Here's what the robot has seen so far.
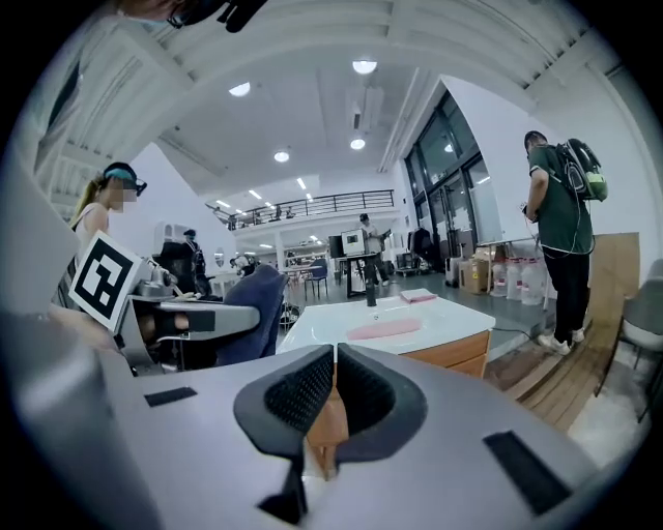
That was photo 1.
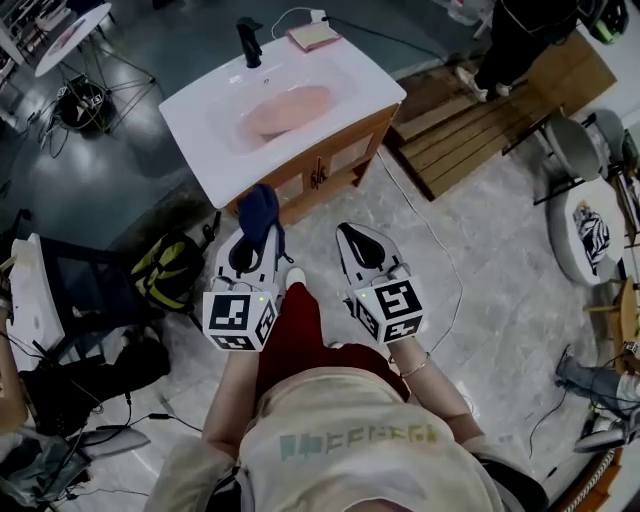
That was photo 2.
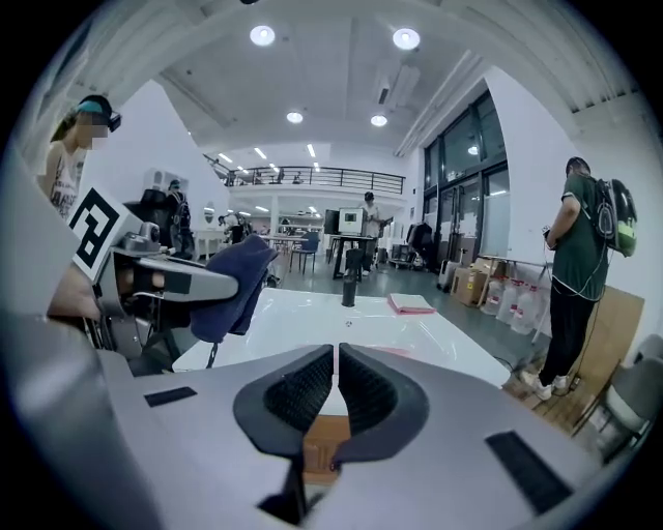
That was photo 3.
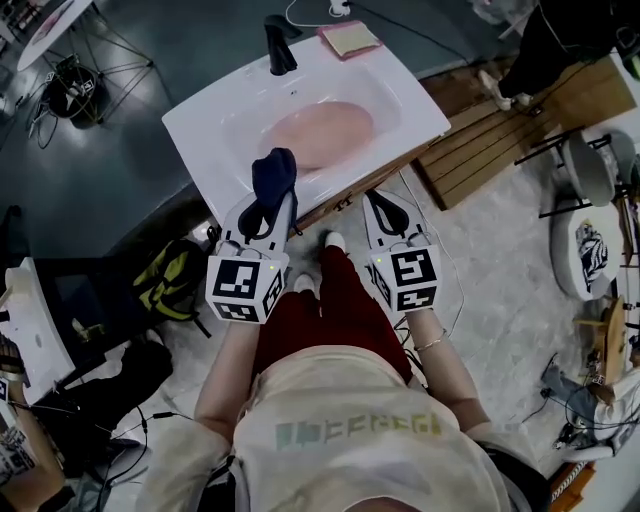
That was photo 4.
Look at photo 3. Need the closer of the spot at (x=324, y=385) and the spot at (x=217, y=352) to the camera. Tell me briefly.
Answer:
That's the spot at (x=324, y=385).
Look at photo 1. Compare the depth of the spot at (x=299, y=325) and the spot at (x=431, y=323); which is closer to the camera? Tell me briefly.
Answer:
Going with the spot at (x=431, y=323).
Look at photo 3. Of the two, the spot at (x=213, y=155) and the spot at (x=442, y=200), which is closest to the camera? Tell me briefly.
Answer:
the spot at (x=442, y=200)
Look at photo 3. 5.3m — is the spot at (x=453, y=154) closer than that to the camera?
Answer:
yes
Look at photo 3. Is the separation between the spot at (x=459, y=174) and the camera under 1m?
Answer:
no
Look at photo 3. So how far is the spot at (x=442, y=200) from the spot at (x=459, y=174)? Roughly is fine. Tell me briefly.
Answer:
About 0.9m, straight-line.
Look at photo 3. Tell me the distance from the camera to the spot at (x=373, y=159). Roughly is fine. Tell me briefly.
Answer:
Around 5.0m.
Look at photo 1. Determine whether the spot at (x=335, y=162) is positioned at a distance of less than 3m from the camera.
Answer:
no
